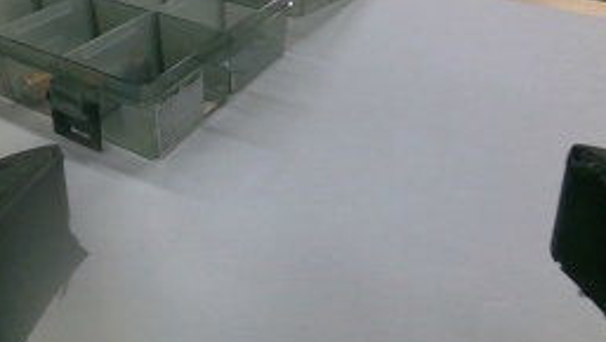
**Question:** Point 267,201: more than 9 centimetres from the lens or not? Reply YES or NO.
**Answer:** YES.

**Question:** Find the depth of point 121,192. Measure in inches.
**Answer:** 8.4 inches.

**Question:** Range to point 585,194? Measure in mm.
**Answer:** Approximately 89 millimetres.

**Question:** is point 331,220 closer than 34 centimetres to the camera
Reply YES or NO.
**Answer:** YES.

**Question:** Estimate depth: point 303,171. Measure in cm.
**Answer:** Roughly 23.0 centimetres from the viewpoint.

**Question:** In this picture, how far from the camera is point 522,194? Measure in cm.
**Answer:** 22.7 centimetres, roughly.

